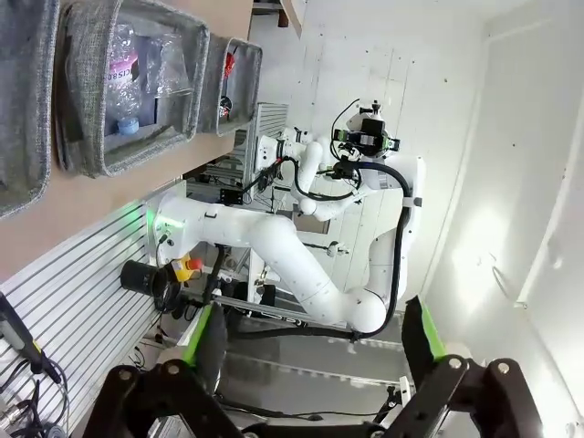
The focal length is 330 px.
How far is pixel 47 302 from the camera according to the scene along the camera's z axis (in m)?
0.500

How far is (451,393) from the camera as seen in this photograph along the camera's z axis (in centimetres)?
8.5

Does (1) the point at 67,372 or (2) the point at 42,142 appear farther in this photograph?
(1) the point at 67,372

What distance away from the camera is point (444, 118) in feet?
10.593

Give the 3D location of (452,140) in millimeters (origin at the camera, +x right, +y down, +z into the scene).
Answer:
(1725, -925, 3303)

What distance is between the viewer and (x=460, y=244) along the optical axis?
3366 mm

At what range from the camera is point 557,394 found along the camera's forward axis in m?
1.413

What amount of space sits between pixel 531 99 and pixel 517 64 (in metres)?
0.453

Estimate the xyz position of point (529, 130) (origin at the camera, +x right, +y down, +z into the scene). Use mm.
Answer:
(1928, -774, 2172)

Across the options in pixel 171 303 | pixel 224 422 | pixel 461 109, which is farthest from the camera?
pixel 461 109

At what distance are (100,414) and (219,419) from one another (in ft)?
0.128

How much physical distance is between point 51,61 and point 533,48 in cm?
315.7

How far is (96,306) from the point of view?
0.666 metres

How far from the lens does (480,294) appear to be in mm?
2773

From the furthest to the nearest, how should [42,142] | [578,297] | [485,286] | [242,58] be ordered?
1. [485,286]
2. [578,297]
3. [242,58]
4. [42,142]

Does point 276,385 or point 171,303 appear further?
point 276,385

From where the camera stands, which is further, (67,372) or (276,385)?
(276,385)

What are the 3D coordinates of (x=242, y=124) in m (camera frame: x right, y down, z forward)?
(-0.142, -0.264, 0.848)

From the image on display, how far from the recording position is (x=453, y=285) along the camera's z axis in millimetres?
3395

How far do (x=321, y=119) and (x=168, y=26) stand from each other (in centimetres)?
315.4

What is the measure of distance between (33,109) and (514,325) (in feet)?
9.422

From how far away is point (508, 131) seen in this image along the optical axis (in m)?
2.503

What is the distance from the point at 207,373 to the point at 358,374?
12.449ft
